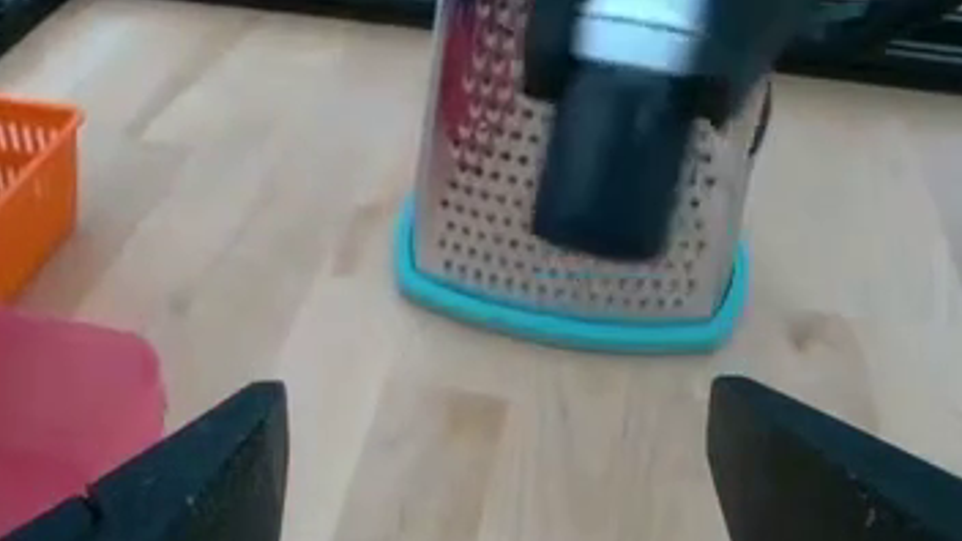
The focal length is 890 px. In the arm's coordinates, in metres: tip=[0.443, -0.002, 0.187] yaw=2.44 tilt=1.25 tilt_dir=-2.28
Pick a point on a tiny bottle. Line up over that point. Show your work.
Tiny bottle: at (616, 110)
Where the gripper would land: below the picture
Offset right in the picture: about 0.013 m
Offset up in the picture: about 0.017 m
Picture right, in the arm's axes = (cos(yaw), sin(yaw)) = (cos(2.44), sin(2.44)) = (-0.764, 0.645)
Picture up, in the arm's axes = (-sin(yaw), cos(yaw)) = (-0.645, -0.764)
Move = offset right * picture right + offset up * picture up = 0.013 * (-0.764, 0.645) + 0.017 * (-0.645, -0.764) = (-0.021, -0.005) m
Goal = tip + move = (0.443, -0.002) + (-0.021, -0.005) = (0.422, -0.007) m
Distance to move = sqrt((-0.021)^2 + (-0.005)^2) = 0.022 m
Lined up already (within 0.02 m)? 0.022 >= 0.02, so no
